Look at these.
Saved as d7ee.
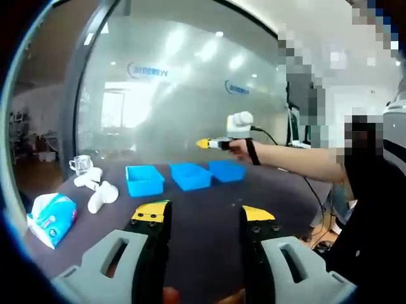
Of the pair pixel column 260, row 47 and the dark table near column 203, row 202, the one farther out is pixel column 260, row 47.
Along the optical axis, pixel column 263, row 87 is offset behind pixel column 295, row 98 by 30.7 cm.
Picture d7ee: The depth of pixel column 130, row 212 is 28.3 cm.
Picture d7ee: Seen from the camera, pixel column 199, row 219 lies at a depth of 30.5 cm.
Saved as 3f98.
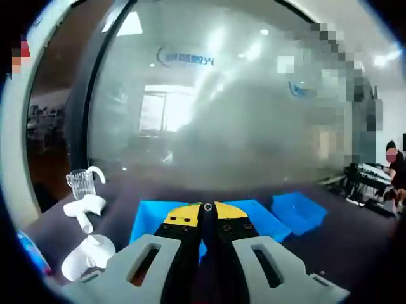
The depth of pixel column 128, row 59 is 44.0 cm.
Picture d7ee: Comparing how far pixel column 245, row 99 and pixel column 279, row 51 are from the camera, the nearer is pixel column 245, row 99.
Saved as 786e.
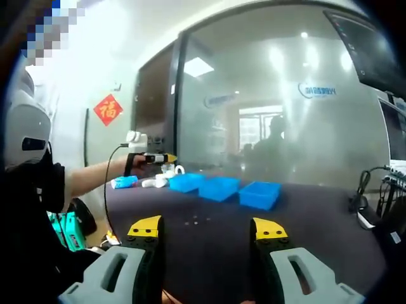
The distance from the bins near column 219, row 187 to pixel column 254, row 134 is 41.7 cm.
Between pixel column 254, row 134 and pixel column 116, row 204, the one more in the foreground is pixel column 116, row 204.
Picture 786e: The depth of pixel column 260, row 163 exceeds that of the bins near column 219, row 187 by 25.6 cm.
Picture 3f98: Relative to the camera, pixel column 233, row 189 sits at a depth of 56.8 cm.
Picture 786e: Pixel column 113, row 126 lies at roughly 143.7 cm from the camera.
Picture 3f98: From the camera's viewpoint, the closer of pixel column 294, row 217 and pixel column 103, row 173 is pixel column 294, row 217.
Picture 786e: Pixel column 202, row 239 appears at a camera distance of 25.4 cm.
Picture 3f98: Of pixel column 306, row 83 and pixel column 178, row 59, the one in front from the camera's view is pixel column 178, row 59.
